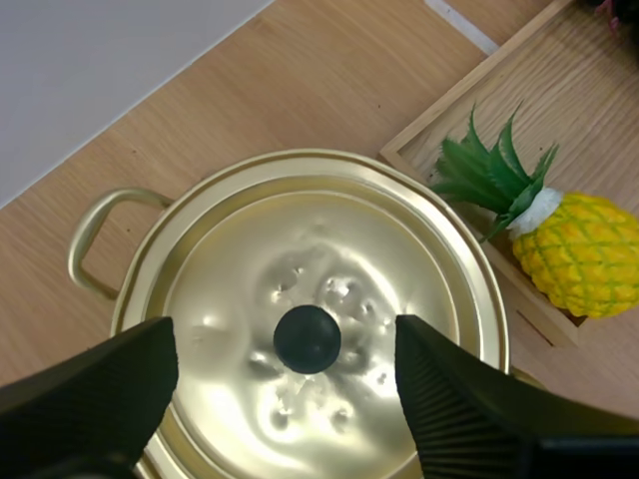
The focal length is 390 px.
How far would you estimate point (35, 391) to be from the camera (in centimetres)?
6.6

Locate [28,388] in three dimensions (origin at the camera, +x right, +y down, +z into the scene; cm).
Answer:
(-5.3, 2.7, 6.8)

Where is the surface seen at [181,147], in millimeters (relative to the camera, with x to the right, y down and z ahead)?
(-99, -63, 265)

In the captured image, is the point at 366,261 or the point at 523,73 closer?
the point at 366,261

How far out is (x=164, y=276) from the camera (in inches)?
6.77

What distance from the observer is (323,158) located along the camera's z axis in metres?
0.183

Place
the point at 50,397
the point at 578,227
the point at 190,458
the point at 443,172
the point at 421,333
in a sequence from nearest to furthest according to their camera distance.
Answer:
the point at 50,397, the point at 421,333, the point at 190,458, the point at 578,227, the point at 443,172

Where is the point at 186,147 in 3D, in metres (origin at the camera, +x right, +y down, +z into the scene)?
(-0.096, -0.062, 0.265)

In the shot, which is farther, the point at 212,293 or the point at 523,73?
the point at 523,73

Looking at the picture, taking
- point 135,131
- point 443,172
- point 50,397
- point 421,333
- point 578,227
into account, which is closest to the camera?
point 50,397

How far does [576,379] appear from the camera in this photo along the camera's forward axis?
234mm

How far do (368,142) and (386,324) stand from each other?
14.4 centimetres

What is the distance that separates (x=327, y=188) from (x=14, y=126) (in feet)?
0.778

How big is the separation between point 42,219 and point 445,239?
0.253 metres

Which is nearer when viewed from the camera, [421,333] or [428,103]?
[421,333]

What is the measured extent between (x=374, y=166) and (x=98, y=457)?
0.148 meters

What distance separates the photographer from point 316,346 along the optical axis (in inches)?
6.05

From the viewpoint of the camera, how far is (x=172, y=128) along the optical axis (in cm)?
26.8

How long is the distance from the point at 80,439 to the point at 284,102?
0.242 meters

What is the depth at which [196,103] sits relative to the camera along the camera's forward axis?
0.272 meters

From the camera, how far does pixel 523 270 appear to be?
224 mm

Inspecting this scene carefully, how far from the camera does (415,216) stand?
18.1cm

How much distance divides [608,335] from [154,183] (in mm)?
308
